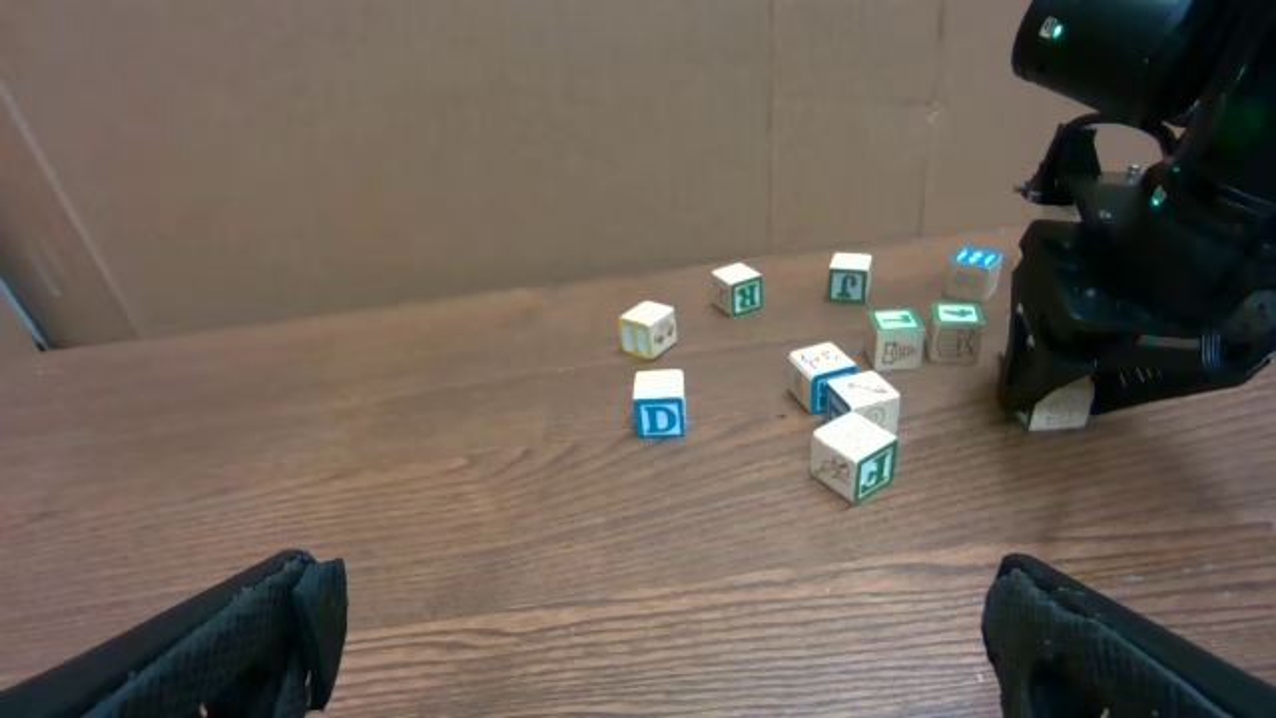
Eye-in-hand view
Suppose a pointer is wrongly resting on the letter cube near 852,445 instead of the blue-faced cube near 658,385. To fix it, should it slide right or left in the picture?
left
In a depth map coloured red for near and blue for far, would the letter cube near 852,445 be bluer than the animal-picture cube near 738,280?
no
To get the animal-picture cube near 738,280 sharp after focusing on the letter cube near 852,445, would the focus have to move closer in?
no
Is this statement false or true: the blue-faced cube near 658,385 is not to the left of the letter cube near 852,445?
false
